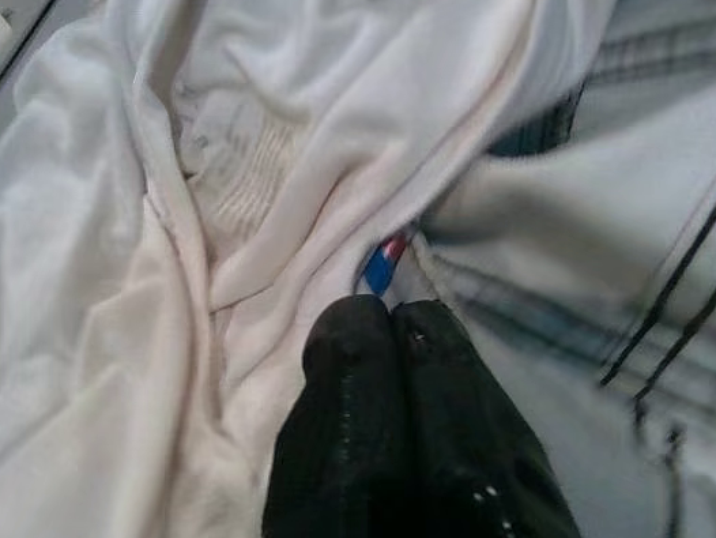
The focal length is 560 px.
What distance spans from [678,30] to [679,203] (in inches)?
1.66

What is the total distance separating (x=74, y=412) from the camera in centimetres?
14.0

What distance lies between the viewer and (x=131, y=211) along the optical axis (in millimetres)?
162

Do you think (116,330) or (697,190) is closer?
(697,190)

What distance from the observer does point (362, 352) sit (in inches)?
2.99

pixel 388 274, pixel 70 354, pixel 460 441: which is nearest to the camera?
pixel 460 441

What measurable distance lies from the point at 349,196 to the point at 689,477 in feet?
0.27

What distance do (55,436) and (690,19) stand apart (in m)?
0.17

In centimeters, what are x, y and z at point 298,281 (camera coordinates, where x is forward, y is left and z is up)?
(13.0, 1.4, -0.3)

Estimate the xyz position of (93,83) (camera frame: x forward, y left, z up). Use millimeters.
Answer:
(168, 81, 56)

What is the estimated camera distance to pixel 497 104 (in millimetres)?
103

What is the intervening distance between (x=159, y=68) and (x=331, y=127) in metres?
0.07

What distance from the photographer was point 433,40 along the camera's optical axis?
113mm

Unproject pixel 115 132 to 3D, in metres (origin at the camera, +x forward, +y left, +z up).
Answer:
(0.166, 0.074, 0.041)

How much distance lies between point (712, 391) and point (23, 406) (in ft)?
0.54

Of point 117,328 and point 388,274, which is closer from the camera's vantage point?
point 388,274

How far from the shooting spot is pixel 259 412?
130 millimetres

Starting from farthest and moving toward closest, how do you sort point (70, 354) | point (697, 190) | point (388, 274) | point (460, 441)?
point (70, 354), point (388, 274), point (697, 190), point (460, 441)

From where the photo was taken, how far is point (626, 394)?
0.342 ft

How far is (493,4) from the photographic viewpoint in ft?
0.36

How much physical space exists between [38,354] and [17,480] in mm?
34

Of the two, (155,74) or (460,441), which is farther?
(155,74)

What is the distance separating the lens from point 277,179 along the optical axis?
13.3cm
